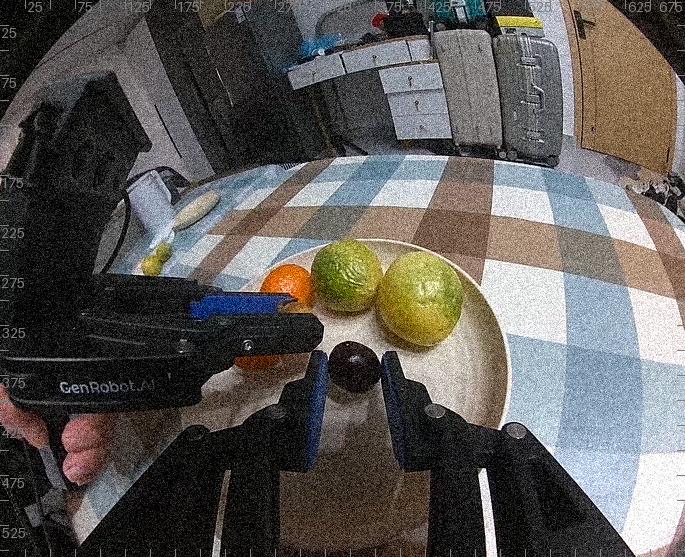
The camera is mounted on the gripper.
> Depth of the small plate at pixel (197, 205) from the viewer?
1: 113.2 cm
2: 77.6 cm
2
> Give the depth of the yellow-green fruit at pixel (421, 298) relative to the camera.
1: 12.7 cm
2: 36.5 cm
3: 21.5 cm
1
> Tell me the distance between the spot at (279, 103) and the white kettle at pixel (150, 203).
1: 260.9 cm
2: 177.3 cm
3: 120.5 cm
3
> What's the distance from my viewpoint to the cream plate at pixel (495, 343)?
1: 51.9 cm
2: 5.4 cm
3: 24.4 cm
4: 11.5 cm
4
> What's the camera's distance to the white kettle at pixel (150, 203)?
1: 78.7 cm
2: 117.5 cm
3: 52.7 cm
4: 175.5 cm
1
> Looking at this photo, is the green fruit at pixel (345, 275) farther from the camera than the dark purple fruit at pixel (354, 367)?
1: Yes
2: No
1
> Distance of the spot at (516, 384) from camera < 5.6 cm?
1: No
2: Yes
1
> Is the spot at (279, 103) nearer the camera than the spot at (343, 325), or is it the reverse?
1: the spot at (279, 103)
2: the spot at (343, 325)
2
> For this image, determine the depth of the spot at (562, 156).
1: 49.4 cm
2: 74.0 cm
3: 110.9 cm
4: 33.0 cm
3
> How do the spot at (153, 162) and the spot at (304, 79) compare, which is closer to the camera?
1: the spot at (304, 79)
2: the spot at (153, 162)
1
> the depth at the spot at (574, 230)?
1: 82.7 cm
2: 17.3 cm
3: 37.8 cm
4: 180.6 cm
2
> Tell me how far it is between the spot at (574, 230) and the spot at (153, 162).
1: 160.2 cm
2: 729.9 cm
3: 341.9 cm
3
